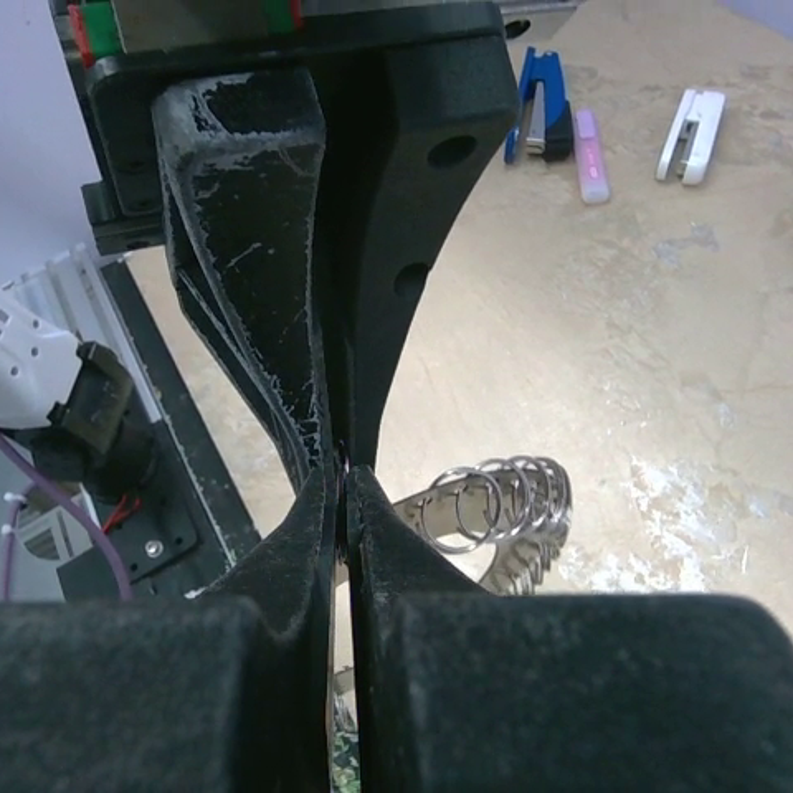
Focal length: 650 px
**Hey, how wide's the white stapler seen at column 691, row 139?**
Approx. 0.039 m

**Depth to the blue stapler seen at column 549, row 124, please.**
Approx. 0.637 m

**Kindly provide the distance between the white stapler seen at column 691, row 139 and the blue stapler seen at column 549, row 124.**
Approx. 0.130 m

